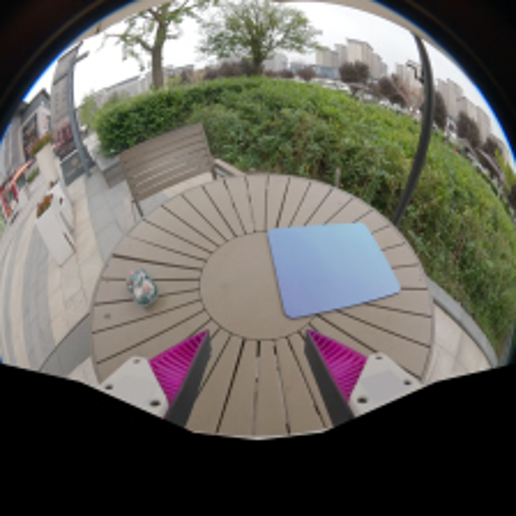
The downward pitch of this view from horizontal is 51 deg.
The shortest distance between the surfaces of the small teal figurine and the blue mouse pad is 9.0 inches.
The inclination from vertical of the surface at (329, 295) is 88 deg.
